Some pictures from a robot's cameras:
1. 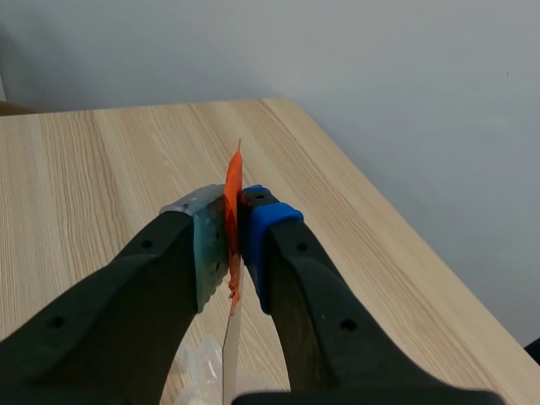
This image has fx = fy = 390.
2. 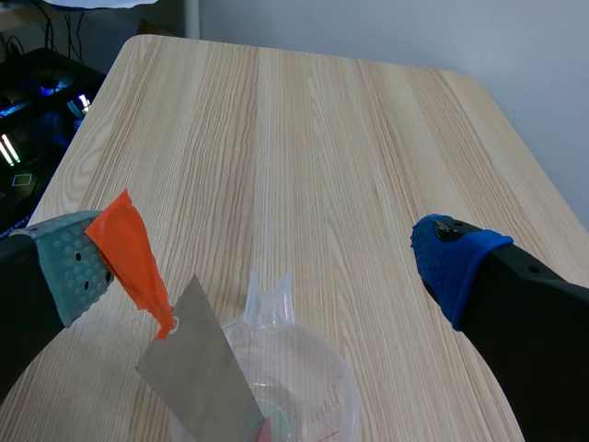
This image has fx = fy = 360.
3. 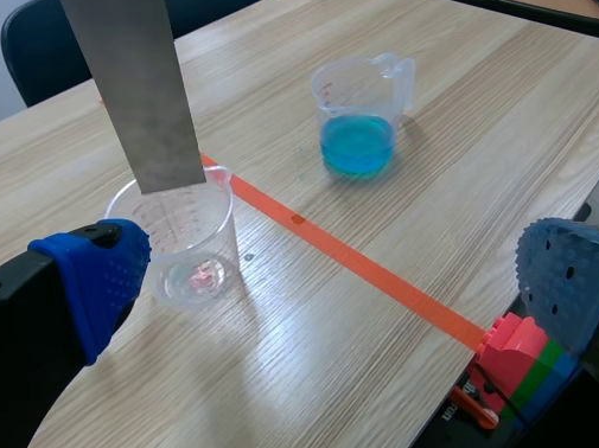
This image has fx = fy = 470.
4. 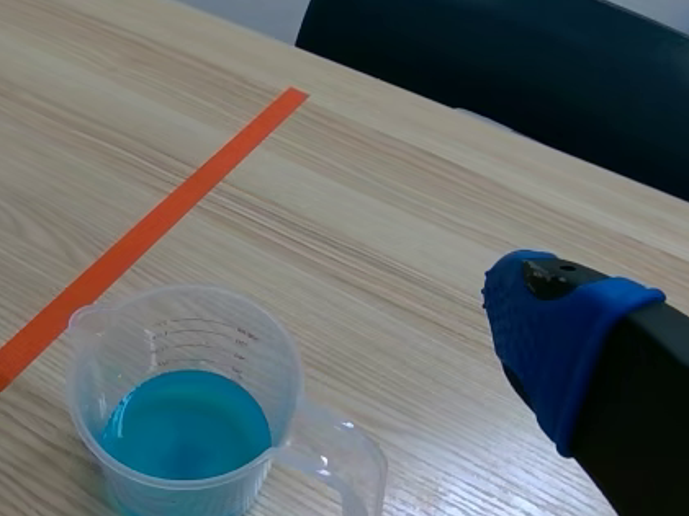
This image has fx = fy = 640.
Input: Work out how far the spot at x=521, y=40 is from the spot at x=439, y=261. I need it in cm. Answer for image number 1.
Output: Roughly 43.4 cm.
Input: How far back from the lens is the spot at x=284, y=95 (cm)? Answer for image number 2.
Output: Roughly 51.5 cm.
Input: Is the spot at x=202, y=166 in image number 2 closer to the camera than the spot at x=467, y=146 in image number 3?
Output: Yep.
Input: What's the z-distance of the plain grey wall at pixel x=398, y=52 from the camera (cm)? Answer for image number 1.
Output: Roughly 72.4 cm.
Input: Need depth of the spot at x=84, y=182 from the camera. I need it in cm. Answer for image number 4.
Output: Roughly 43.2 cm.
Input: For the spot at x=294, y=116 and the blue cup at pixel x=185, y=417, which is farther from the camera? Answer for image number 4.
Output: The spot at x=294, y=116.
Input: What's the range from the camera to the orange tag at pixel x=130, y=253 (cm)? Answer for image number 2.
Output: Roughly 10.0 cm.
